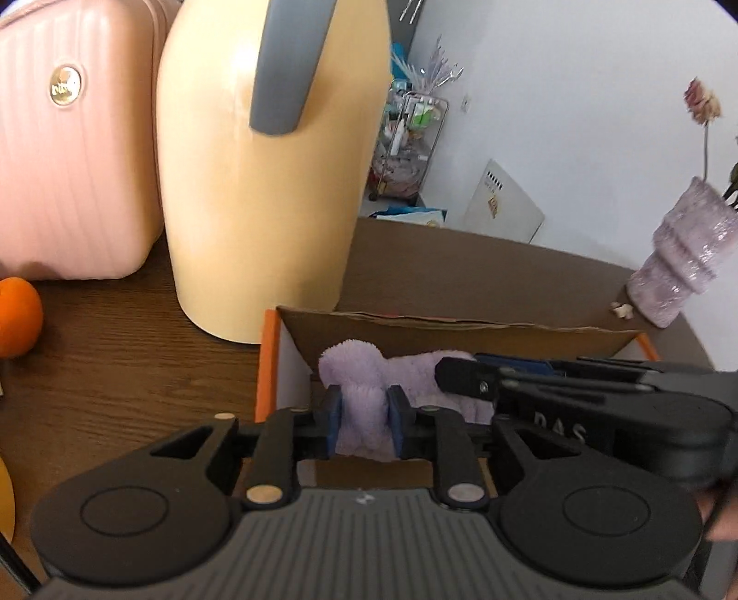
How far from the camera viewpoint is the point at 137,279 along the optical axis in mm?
252

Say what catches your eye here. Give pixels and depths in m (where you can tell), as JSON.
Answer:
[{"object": "dark wood table", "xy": [139, 369], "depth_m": 0.202}, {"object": "fluffy lilac towel", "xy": [365, 393], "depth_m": 0.136}, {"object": "orange", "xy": [16, 319]}, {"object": "lilac vase", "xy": [683, 259]}, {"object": "pink hard case", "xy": [74, 153]}, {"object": "tall yellow jug", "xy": [272, 176], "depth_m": 0.153}]

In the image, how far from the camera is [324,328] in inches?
7.56

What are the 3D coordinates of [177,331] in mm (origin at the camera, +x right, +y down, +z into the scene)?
(-142, 17, 231)

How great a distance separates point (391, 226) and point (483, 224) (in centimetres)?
103.2

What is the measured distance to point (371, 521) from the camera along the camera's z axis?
1.99 inches

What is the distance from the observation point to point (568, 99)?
0.819 m

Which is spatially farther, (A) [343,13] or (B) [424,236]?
(B) [424,236]

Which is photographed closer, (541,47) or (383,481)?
(383,481)

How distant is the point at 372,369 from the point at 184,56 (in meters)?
0.170

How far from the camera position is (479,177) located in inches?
53.00

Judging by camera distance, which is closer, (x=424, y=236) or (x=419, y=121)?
(x=424, y=236)

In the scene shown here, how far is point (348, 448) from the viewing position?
0.135 metres

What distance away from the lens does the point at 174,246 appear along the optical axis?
199 millimetres

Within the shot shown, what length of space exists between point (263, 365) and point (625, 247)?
900mm

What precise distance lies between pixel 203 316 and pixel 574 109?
114.4 centimetres

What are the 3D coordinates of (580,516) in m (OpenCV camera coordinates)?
(0.038, 0.037, 0.044)

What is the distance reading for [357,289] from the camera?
0.999ft
